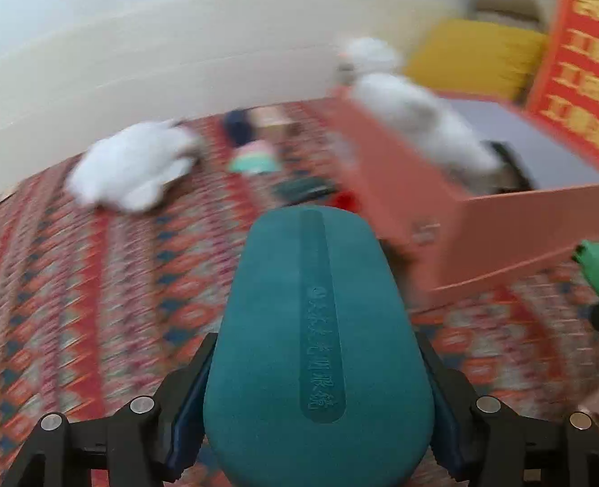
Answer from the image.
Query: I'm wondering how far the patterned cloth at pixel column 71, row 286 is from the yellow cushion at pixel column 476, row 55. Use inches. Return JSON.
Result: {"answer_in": 37.8}
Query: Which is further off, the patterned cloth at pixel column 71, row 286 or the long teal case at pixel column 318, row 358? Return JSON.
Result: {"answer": "patterned cloth"}
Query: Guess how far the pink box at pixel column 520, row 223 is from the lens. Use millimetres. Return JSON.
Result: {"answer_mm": 252}
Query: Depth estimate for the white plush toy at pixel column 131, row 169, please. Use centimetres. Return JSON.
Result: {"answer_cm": 38.1}
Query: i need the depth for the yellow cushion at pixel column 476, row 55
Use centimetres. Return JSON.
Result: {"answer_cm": 67.3}
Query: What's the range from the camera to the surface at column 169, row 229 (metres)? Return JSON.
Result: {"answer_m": 0.391}
